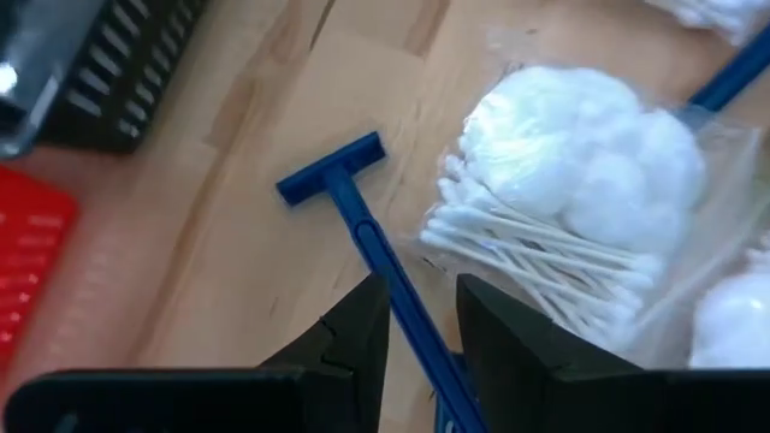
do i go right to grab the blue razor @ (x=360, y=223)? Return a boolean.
false
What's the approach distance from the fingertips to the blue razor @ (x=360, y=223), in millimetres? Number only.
26
